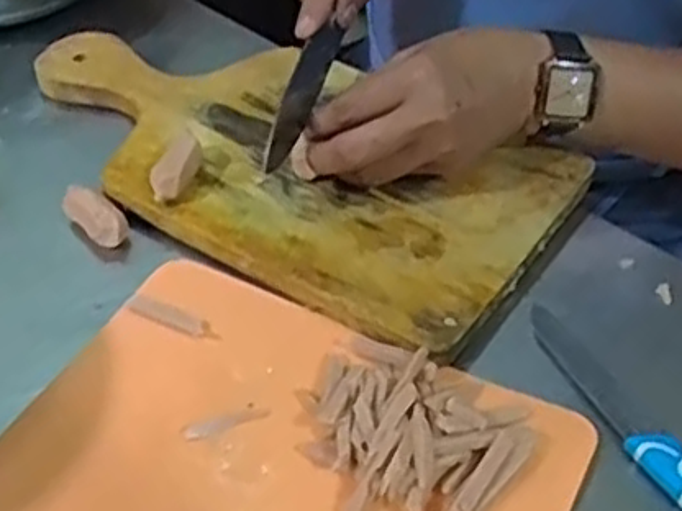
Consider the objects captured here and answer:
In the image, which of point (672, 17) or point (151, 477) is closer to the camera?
point (151, 477)

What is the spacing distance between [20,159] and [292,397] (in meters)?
0.254

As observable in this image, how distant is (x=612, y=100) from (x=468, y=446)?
0.723 feet

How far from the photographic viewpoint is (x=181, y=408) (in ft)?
1.471

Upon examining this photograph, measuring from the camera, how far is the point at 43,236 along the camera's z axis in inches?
21.40

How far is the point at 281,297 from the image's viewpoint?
1.627 ft

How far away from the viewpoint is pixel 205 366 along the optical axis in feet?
1.525

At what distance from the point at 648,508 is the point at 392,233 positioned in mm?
187

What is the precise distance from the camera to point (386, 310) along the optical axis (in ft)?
1.555

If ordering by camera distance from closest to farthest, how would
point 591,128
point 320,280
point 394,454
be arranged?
point 394,454
point 320,280
point 591,128

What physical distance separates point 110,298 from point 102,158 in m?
0.115

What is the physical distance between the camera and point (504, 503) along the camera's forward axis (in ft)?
1.338

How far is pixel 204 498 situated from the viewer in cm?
41.6

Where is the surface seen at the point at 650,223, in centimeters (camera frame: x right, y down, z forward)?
(24.0, -2.5, 75.4)

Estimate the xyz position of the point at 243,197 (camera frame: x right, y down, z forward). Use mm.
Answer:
(-54, -32, 536)

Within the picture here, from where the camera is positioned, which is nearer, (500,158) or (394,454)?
(394,454)

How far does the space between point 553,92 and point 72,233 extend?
277 mm

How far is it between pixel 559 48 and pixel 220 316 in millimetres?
238

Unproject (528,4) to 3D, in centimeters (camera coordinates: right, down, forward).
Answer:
(12.5, -16.8, 64.5)

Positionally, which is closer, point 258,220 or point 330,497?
point 330,497

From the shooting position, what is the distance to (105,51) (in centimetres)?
63.4

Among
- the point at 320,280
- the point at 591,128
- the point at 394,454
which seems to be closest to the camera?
the point at 394,454

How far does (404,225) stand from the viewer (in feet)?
1.707
